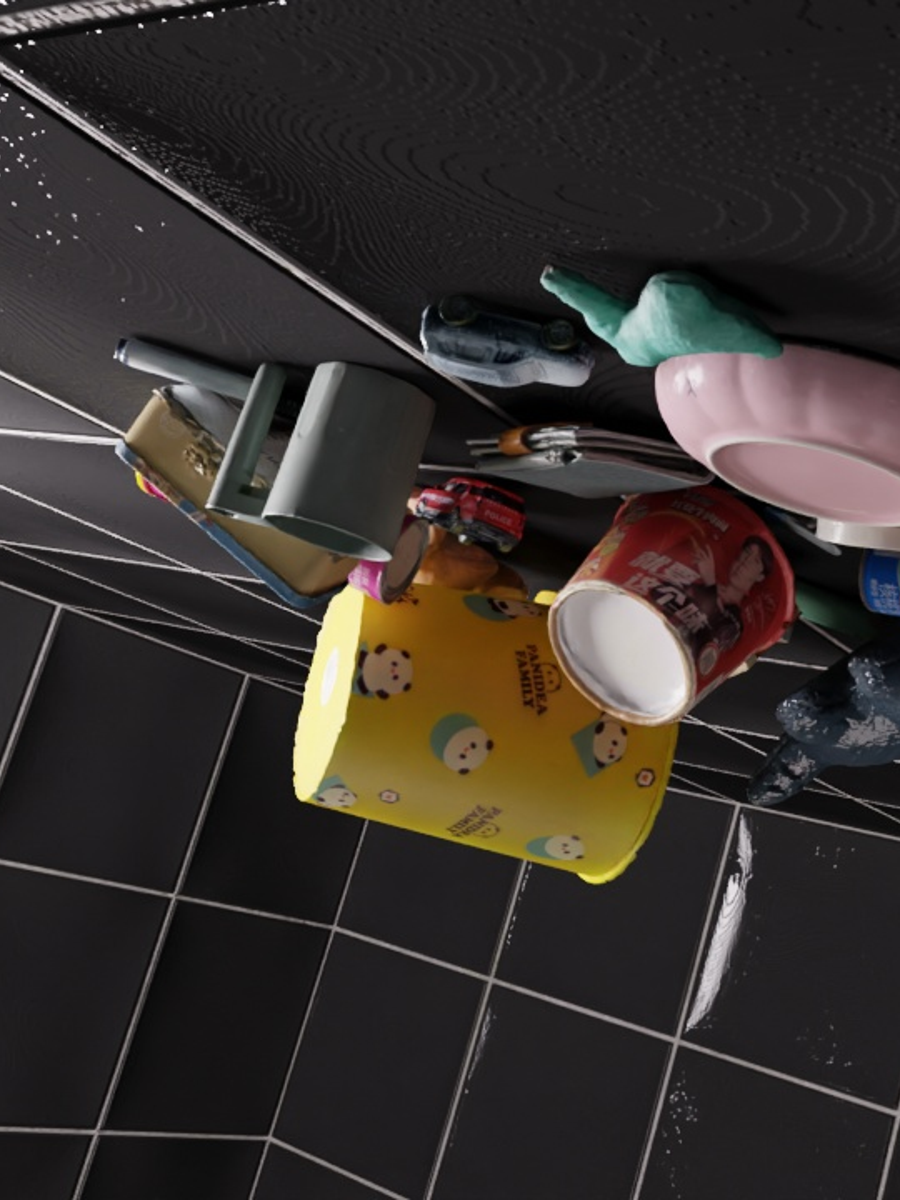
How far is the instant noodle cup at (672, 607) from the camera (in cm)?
97.6
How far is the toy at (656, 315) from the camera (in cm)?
69.1
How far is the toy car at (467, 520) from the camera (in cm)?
113.1
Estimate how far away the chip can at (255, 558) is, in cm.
112.1
